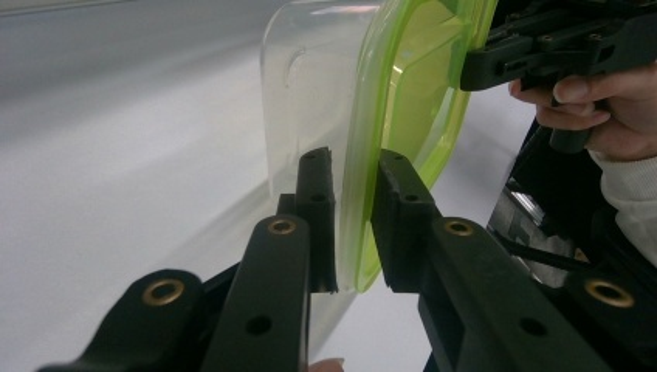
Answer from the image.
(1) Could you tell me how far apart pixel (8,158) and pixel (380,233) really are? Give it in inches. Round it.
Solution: 6 in
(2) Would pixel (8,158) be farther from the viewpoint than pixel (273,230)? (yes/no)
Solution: yes
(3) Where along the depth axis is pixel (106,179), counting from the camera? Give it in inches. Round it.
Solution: 6 in
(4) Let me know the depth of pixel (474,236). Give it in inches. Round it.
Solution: 3 in
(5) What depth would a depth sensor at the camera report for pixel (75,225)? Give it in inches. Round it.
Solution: 5 in
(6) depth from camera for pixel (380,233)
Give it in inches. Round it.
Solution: 4 in
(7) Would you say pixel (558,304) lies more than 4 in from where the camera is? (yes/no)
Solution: no
